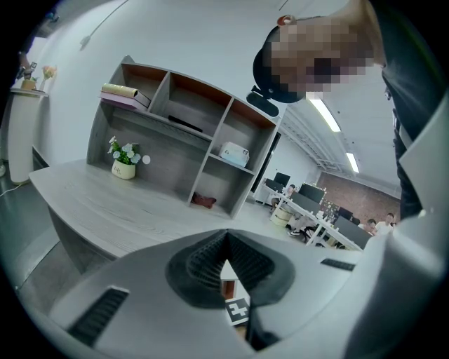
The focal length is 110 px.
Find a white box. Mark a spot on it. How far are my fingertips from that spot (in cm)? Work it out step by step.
Where the fingertips would meet: pixel (232, 227), depth ≈ 11.0 cm
White box: pixel (234, 153), depth ≈ 49.0 cm
Ahead = object depth - fingertip depth = 49.0 - 11.0 = 38.0 cm
Right of the fingertips ≈ 3.7 cm
Down from the fingertips ≈ -17.7 cm
Straight-line distance = √(ahead² + right² + down²) = √(38.0² + 3.7² + (-17.7)²) = 42.1 cm
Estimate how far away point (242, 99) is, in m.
0.492
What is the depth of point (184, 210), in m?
0.438
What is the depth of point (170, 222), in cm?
33.2
